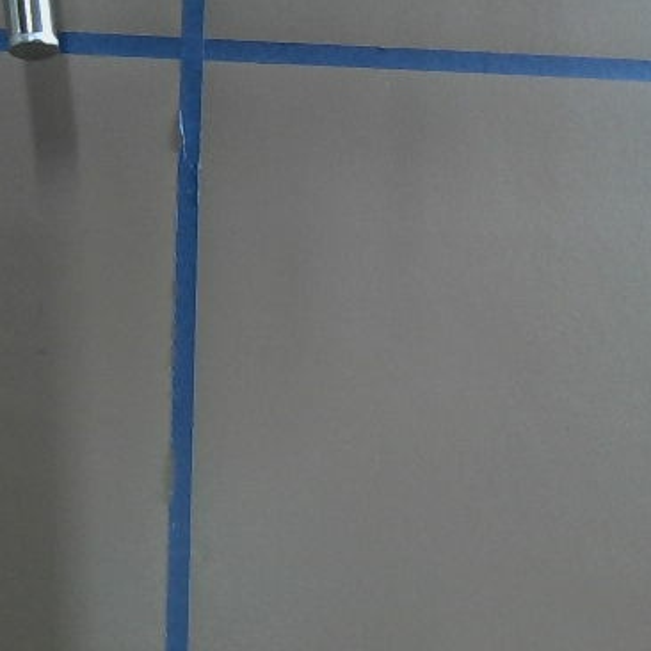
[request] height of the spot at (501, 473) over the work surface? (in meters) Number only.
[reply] 0.000
